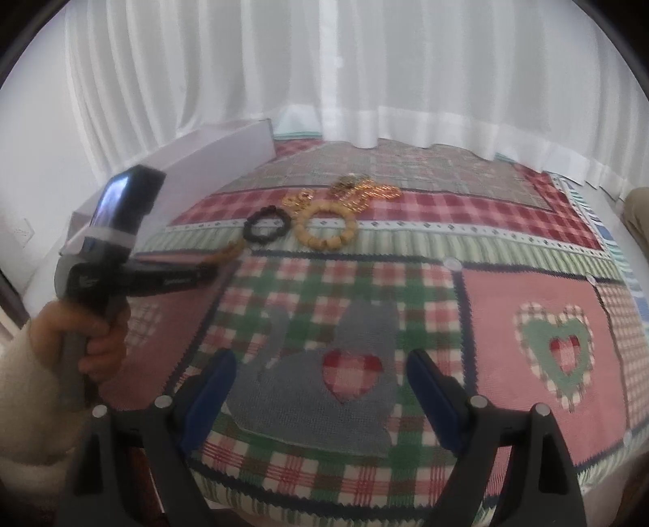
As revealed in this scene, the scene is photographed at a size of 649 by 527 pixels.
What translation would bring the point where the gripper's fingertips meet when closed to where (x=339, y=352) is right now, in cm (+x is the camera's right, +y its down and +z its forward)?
(1.5, 2.3, 6.9)

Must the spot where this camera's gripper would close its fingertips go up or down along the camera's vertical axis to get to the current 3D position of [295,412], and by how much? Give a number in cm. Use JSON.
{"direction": "down", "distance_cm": 6.1}

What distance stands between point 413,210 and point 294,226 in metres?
0.164

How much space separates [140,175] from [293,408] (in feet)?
0.693

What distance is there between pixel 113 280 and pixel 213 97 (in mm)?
694

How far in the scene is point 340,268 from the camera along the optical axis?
262 mm

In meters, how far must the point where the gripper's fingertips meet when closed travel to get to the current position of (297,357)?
0.077

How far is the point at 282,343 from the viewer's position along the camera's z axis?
210 mm

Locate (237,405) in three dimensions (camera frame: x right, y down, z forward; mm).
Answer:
(-65, 98, 171)

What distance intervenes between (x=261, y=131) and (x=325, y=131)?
17.2cm

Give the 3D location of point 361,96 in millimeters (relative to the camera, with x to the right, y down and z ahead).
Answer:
(85, -381, 410)

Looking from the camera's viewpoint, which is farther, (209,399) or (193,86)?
(193,86)

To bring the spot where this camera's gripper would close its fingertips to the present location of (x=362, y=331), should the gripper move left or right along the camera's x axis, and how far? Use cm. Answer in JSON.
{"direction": "right", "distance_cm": 3.5}

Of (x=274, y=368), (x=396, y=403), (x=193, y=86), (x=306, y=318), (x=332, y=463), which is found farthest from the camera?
(x=193, y=86)

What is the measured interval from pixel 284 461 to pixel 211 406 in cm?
9.8

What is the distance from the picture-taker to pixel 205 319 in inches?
9.32

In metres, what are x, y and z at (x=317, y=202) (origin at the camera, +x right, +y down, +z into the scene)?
(-0.004, -0.115, 0.359)

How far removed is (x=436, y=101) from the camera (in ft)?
1.336

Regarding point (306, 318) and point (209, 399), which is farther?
point (306, 318)

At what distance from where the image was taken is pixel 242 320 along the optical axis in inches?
9.13

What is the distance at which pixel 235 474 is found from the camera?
13.0cm

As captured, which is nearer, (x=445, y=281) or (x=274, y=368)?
(x=274, y=368)

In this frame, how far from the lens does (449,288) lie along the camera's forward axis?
0.225 m

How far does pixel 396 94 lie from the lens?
43.0cm

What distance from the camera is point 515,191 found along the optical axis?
13.54 inches

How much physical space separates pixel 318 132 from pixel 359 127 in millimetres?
171

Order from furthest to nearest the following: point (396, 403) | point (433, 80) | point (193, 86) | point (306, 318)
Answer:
1. point (193, 86)
2. point (433, 80)
3. point (306, 318)
4. point (396, 403)
